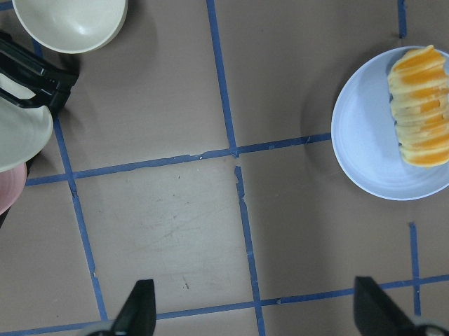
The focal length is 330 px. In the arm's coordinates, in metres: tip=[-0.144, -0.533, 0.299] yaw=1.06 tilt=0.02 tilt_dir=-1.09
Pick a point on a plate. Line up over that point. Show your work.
Plate: pixel (365, 143)
Spot straight below the gripper: (239, 180)
Error right in the picture ≈ 0.174 m
Error up in the picture ≈ 0.051 m
Picture right, in the arm's axes = (cos(yaw), sin(yaw)) = (cos(1.06), sin(1.06)) = (0.489, 0.872)
Picture up, in the arm's axes = (-sin(yaw), cos(yaw)) = (-0.872, 0.489)
Move = error right × picture right + error up × picture up = 0.174 × (0.489, 0.872) + 0.051 × (-0.872, 0.489) = (0.041, 0.177) m
Target = tip + move = (-0.144, -0.533) + (0.041, 0.177) = (-0.103, -0.356) m
Distance to move = √(0.041² + 0.177²) = 0.182 m
Lined up before the move (within 0.02 m)? 0.182 ≥ 0.02, so no
